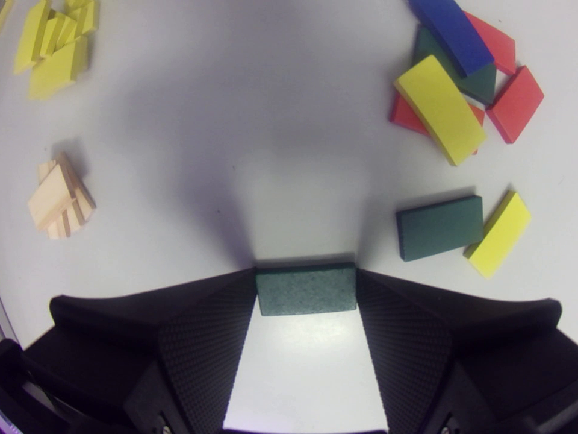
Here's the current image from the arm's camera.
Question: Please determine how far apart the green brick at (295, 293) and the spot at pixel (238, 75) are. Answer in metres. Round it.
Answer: The actual distance between the green brick at (295, 293) and the spot at pixel (238, 75) is close to 0.10 metres.

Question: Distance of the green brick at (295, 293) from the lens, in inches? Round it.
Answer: Looking through the camera, the green brick at (295, 293) is about 5 inches away.

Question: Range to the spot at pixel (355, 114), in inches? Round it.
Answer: The spot at pixel (355, 114) has a depth from the camera of 4 inches.

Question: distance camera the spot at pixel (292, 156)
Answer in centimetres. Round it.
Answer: The range from the camera to the spot at pixel (292, 156) is 11 centimetres.

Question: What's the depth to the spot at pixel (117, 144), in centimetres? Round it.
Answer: From where the picture was taken, the spot at pixel (117, 144) is about 11 centimetres away.

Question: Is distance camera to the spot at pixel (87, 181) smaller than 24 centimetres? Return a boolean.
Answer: True

